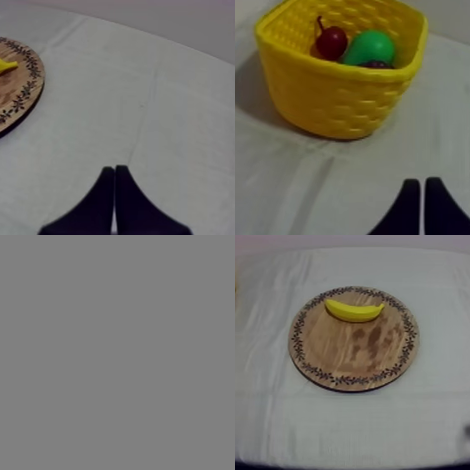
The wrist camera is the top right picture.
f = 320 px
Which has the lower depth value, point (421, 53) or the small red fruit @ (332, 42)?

point (421, 53)

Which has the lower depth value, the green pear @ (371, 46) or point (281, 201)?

point (281, 201)

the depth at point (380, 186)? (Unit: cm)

33

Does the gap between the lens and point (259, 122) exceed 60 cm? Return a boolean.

false

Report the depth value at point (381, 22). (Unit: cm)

46

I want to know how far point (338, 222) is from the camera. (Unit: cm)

29

